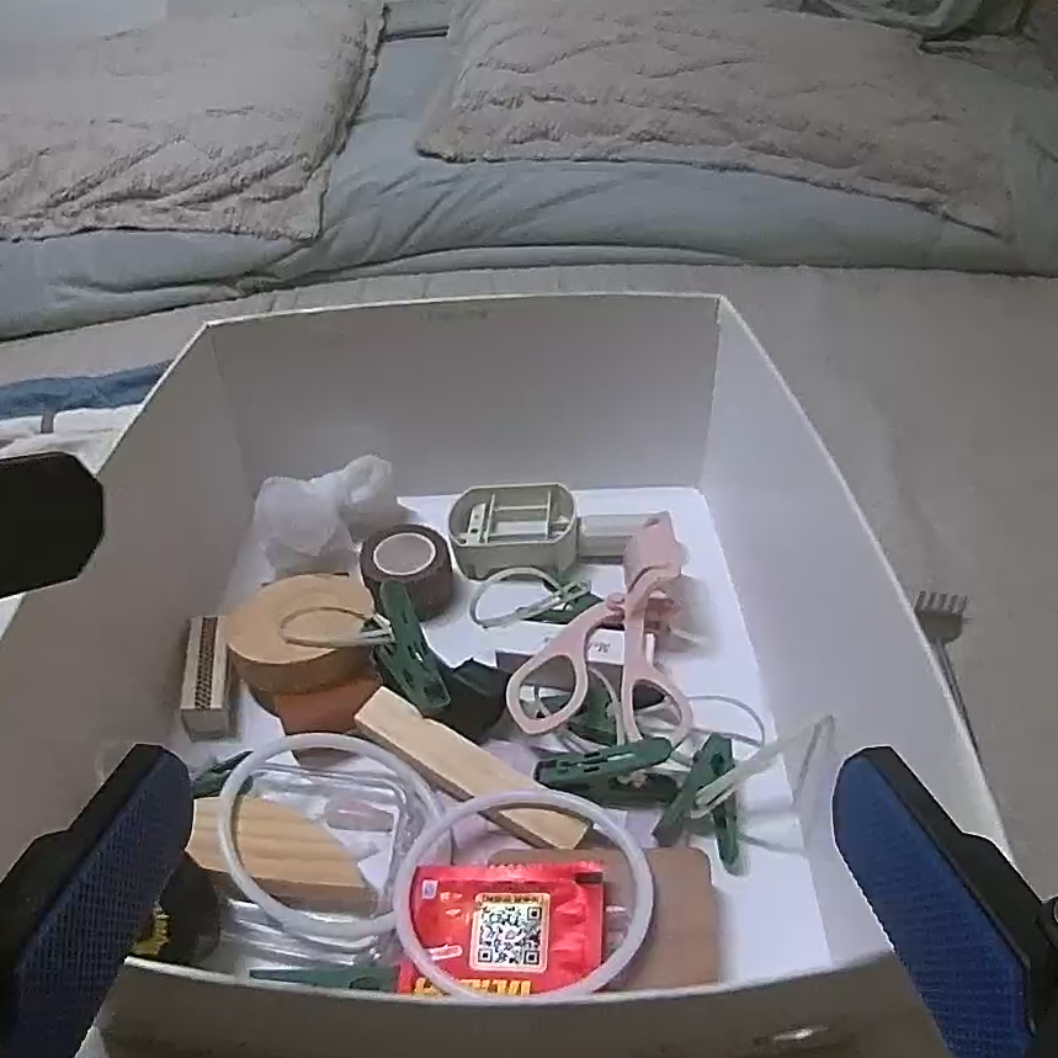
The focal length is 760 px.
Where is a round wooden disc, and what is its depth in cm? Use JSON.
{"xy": [266, 663], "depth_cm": 29.0}
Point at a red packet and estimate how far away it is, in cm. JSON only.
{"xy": [506, 929], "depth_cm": 21.3}
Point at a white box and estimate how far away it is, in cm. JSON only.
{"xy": [643, 402], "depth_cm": 38.6}
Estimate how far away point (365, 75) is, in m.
0.830
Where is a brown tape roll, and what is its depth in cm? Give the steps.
Pixel: (410, 557)
Endpoints: (364, 541), (454, 588)
Apparent size = √((454 - 364)² + (588 - 541)²) = 102 px
Actual size ≈ 4.9 cm
Depth = focal length · actual size / apparent size = 760 · 4.9 / 102 = 36.5 cm
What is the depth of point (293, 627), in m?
0.310
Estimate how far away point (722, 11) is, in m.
0.776
